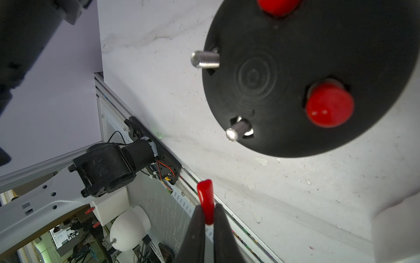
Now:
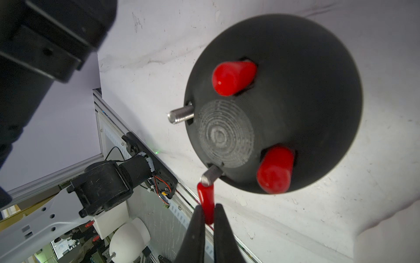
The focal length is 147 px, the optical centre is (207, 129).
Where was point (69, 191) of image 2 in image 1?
[70, 170]
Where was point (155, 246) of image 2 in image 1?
[155, 234]
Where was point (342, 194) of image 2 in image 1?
[362, 171]
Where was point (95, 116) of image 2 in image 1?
[96, 102]
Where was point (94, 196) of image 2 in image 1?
[97, 177]
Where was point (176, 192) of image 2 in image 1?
[179, 178]
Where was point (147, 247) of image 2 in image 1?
[147, 235]
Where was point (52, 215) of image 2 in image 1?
[54, 194]
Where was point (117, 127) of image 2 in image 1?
[119, 112]
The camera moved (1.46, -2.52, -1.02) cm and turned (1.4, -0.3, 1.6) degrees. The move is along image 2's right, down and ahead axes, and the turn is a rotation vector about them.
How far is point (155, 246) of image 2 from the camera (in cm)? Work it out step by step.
In image 1: (155, 234)
Lens distortion: small, but non-square pixels can throw off triangulation
Estimated depth ≈ 57.2 cm
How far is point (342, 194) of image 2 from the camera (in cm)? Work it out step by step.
In image 1: (362, 171)
Lens distortion: small, but non-square pixels can throw off triangulation
Estimated depth ≈ 15.6 cm
